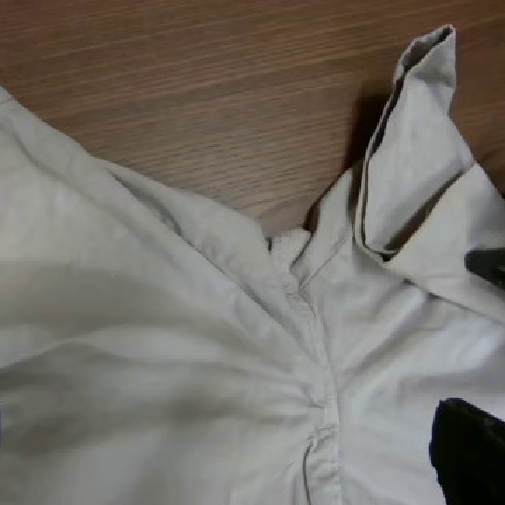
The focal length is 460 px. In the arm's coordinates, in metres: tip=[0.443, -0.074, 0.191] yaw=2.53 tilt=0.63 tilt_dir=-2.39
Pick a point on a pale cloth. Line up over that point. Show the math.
Pale cloth: at (219, 365)
Where the gripper would land: (171, 358)
Gap right in the picture ≈ 0.029 m
Gap up in the picture ≈ -0.004 m
Picture right, in the arm's axes = (cos(yaw), sin(yaw)) = (cos(2.53), sin(2.53)) = (-0.819, 0.574)
Picture up, in the arm's axes = (-sin(yaw), cos(yaw)) = (-0.574, -0.819)
Move = gap right × picture right + gap up × picture up = 0.029 × (-0.819, 0.574) + (-0.004) × (-0.574, -0.819) = (-0.021, 0.020) m
New position = tip + move = (0.443, -0.074) + (-0.021, 0.020) = (0.422, -0.054) m
Length of the move = √((-0.021)² + 0.020²) = 0.029 m
Lined up before moving (within 0.02 m)? 0.029 ≥ 0.02, so no
